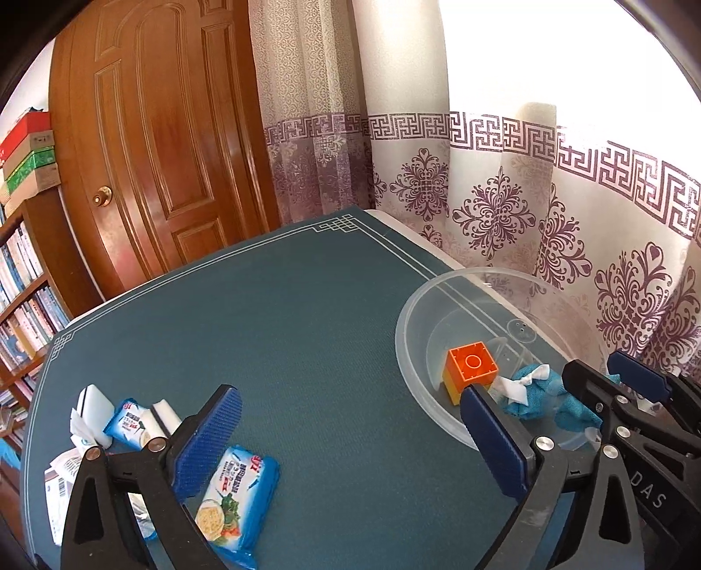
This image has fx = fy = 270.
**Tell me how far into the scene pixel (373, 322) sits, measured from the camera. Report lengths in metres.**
~0.293 m.

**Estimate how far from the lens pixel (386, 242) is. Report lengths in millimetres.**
~420 mm.

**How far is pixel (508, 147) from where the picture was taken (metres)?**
~0.267 m.

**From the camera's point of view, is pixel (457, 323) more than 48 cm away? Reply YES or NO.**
NO.

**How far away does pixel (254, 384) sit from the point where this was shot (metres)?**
~0.242 m.

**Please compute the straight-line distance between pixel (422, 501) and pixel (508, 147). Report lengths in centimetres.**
~40.2 cm.

